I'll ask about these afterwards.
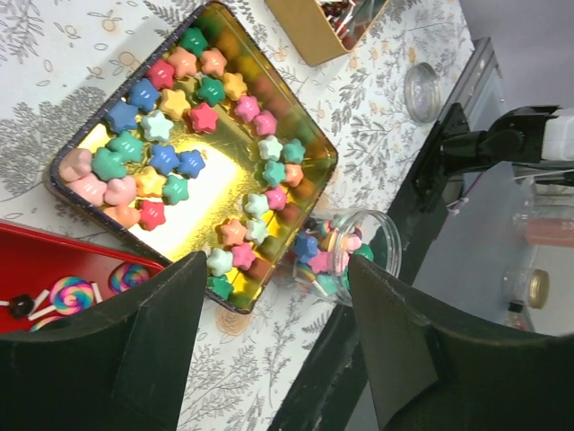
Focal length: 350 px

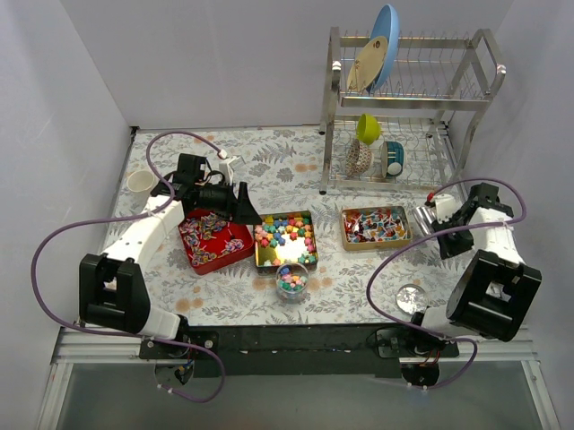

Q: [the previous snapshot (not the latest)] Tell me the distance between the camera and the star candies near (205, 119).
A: 28.1 centimeters
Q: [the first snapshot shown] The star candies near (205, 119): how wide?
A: 2.3 centimeters
